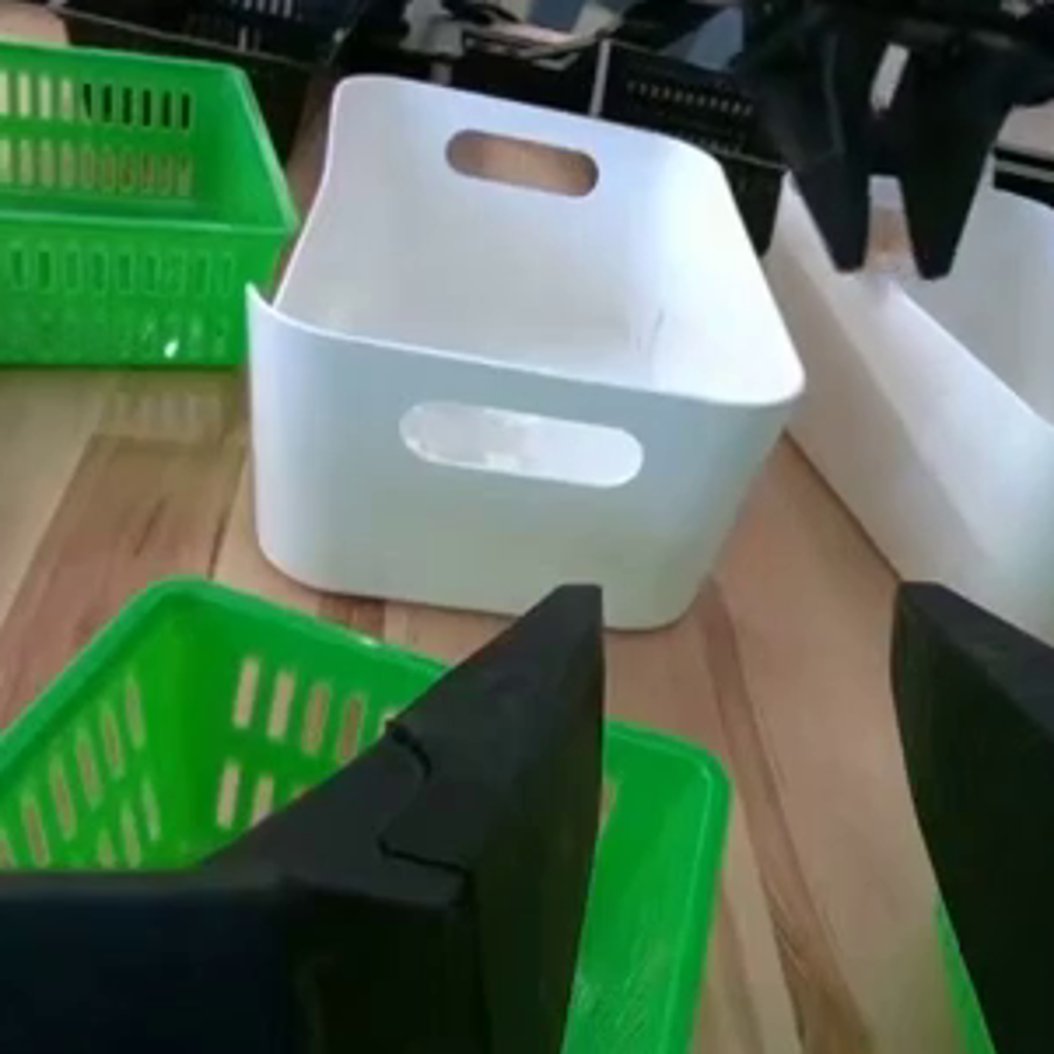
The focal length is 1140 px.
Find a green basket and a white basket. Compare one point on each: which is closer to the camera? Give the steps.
Green basket: at (225, 695), depth ≈ 21.5 cm
White basket: at (453, 288), depth ≈ 41.9 cm
Depths: 21.5 < 41.9
Answer: green basket
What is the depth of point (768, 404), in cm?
26.8
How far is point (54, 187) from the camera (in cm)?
44.1
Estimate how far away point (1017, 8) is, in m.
0.351
